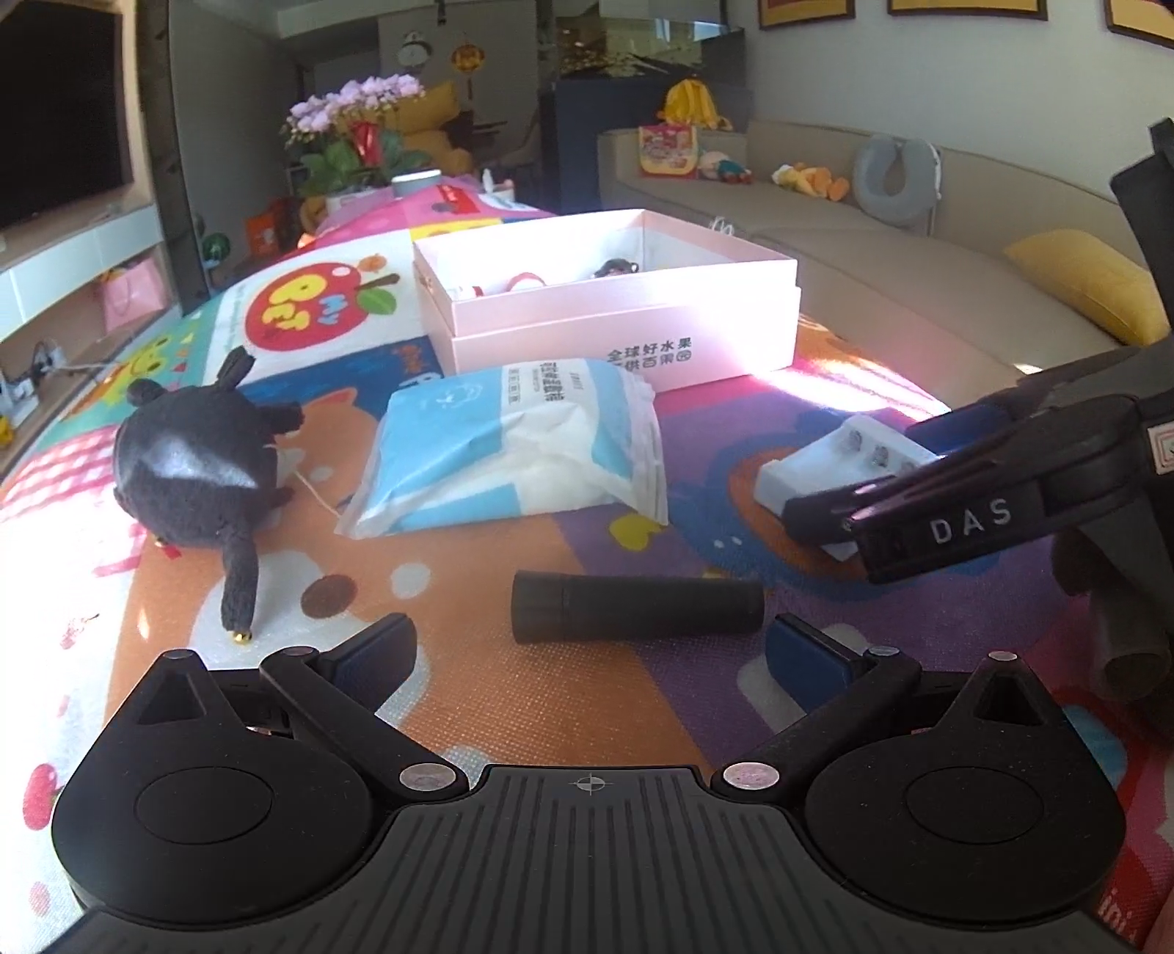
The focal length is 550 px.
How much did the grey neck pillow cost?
I can't tell its price from the photo.
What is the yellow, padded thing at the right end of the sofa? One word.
Cushion
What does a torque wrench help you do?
It helps you tighten a bolt to a set torque.
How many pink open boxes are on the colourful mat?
There is one pink open box on the mat.
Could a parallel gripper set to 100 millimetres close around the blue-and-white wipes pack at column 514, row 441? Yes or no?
yes
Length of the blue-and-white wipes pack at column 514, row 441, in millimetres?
113
